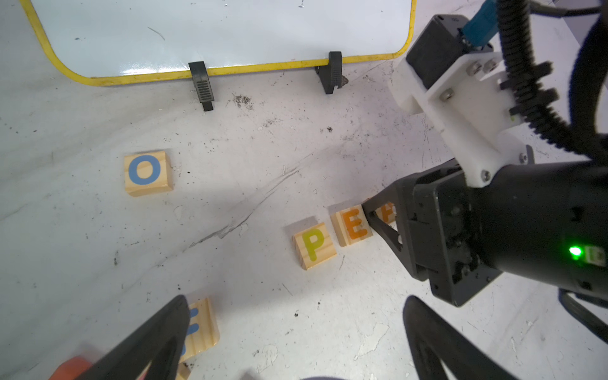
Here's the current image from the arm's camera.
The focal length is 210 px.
### Guess how far the spot at x=457, y=255 is from the lens.
The distance from the camera to the spot at x=457, y=255 is 118 mm.

### Estimate the depth separation of the spot at x=240, y=294 relative to the spot at x=459, y=77.
The difference in camera distance, the spot at x=240, y=294 minus the spot at x=459, y=77, is 52 mm.

### From the camera's point of view, is the spot at x=254, y=362 more than 100 mm away? Answer yes or no.
Yes.

